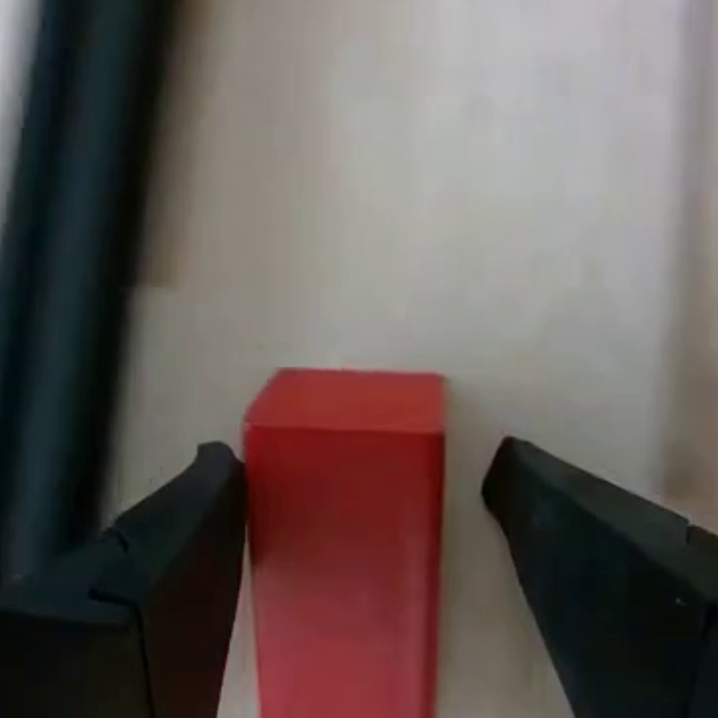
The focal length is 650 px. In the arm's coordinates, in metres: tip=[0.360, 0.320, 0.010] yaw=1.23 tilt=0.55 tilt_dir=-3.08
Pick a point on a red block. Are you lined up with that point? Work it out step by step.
Red block: pixel (346, 499)
Where the gripper would land: (374, 477)
Offset right in the picture ≈ -0.001 m
Offset up in the picture ≈ -0.003 m
Picture right, in the arm's axes = (cos(yaw), sin(yaw)) = (cos(1.23), sin(1.23)) = (0.334, 0.942)
Picture up, in the arm's axes = (-sin(yaw), cos(yaw)) = (-0.942, 0.334)
Move = offset right × picture right + offset up × picture up = -0.001 × (0.334, 0.942) + (-0.003) × (-0.942, 0.334) = (0.002, -0.002) m
New position = tip + move = (0.360, 0.320) + (0.002, -0.002) = (0.362, 0.318) m
Length of the move = √(0.002² + (-0.002)²) = 0.003 m
Lined up (within 0.02 m)? 0.003 < 0.02, so yes
